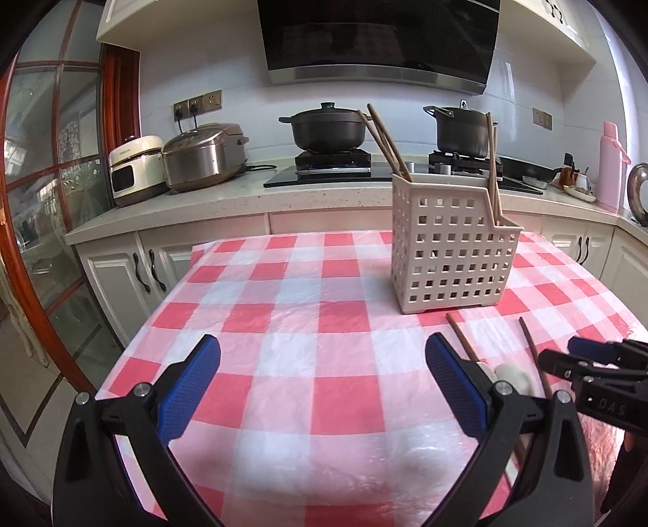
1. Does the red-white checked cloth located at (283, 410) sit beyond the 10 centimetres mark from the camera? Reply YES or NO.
YES
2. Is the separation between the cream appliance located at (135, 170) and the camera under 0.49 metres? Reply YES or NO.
NO
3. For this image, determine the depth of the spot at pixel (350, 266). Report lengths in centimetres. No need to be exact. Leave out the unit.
39
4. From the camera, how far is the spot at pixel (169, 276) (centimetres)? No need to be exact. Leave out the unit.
60
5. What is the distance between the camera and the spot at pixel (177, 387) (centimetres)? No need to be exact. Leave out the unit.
7
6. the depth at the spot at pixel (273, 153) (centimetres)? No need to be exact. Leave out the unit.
98
